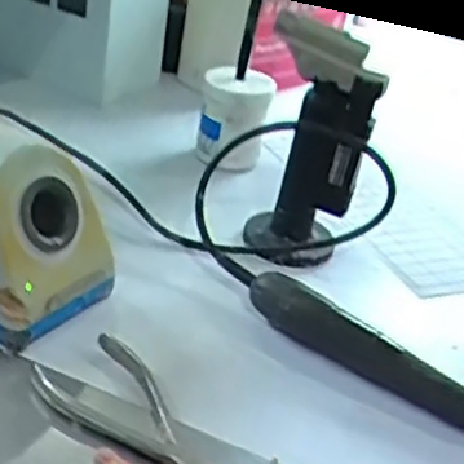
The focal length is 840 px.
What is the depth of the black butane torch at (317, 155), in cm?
53.5
